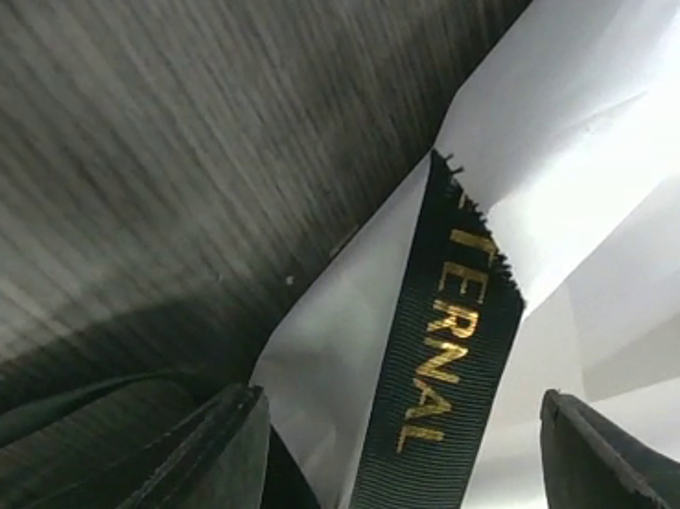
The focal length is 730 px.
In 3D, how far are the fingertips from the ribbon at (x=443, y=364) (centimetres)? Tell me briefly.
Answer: I estimate 1.1 cm.
